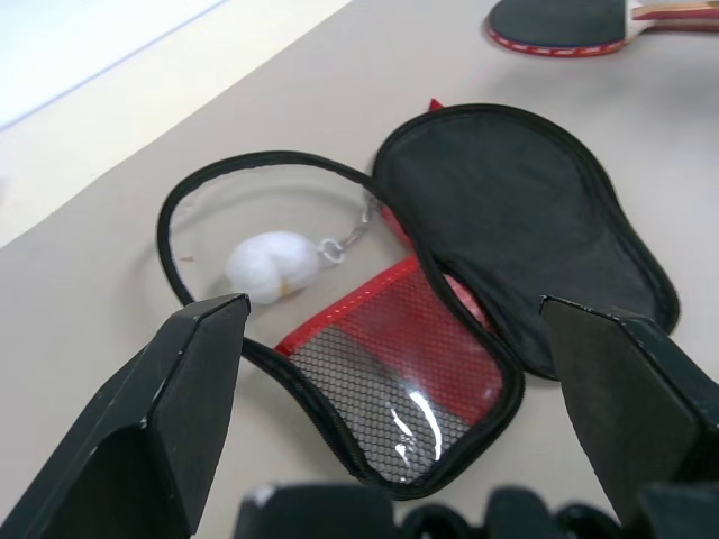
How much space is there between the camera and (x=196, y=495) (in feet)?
0.229

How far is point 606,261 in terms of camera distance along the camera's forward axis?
29.3 centimetres

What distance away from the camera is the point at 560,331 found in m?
0.097

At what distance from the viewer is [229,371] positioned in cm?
9.0

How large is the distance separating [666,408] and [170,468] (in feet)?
0.237

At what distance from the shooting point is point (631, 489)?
2.79 inches

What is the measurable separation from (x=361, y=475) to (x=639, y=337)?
0.166 metres

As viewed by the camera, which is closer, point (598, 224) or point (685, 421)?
point (685, 421)

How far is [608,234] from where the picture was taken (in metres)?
0.304

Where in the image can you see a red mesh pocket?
(417, 358)

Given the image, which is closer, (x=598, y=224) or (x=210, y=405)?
(x=210, y=405)

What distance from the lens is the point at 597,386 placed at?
0.265ft

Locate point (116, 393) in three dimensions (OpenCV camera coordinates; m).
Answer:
(-0.034, 0.017, 0.062)

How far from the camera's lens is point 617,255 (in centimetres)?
29.5

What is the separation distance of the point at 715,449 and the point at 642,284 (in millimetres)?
261

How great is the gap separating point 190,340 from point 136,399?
13 mm

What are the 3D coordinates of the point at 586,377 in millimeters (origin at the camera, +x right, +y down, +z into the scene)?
(44, 20, 85)
